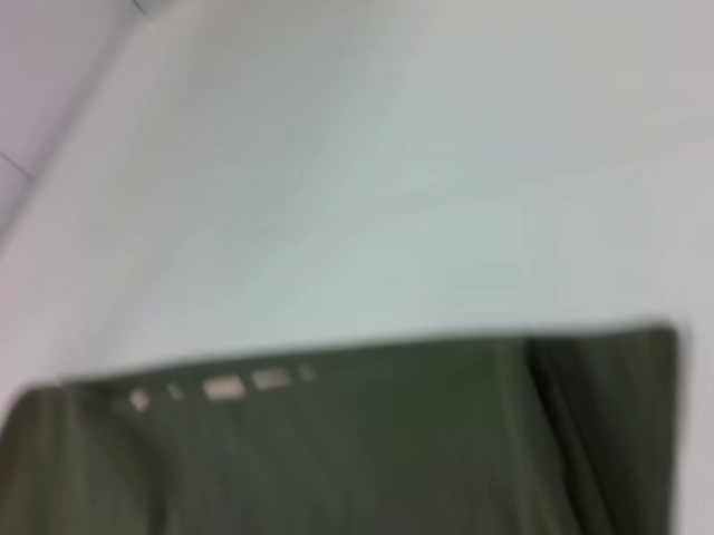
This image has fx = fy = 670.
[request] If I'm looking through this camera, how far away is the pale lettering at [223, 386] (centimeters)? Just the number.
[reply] 52.2
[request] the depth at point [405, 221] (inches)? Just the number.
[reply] 20.2
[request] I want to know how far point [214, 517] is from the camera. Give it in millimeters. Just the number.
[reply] 444
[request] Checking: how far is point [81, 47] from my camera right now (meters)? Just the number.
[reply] 1.121
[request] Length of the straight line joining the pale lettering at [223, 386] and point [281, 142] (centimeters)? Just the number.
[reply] 29.4
